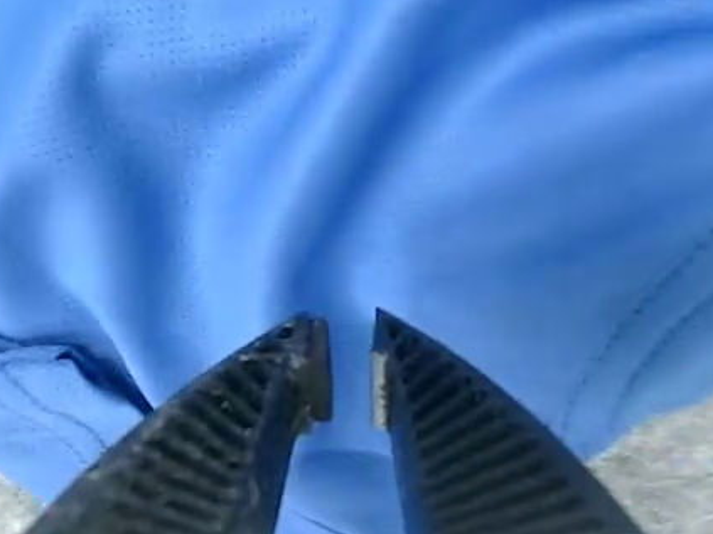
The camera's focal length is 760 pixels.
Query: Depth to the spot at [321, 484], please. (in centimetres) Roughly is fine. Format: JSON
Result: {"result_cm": 17}
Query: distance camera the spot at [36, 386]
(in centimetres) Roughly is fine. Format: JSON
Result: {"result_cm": 17}
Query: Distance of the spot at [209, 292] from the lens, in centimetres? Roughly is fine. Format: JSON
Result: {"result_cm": 15}
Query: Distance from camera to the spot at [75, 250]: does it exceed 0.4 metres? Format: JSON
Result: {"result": false}
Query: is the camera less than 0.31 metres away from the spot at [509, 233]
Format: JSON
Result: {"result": true}
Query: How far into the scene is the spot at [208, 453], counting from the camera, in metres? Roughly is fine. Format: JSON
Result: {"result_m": 0.10}
